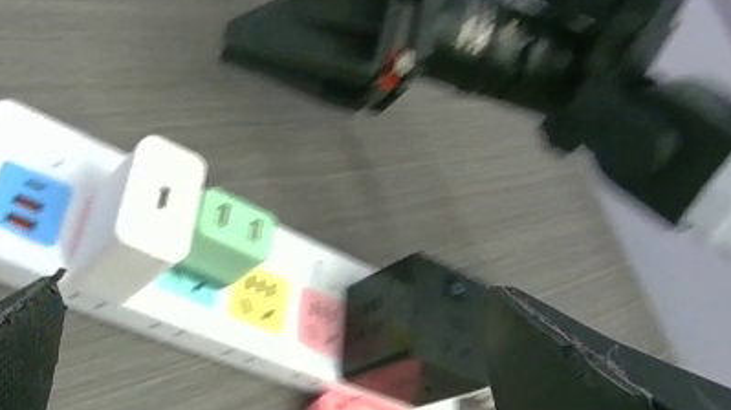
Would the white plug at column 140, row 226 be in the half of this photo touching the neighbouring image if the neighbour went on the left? yes
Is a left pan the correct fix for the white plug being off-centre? yes
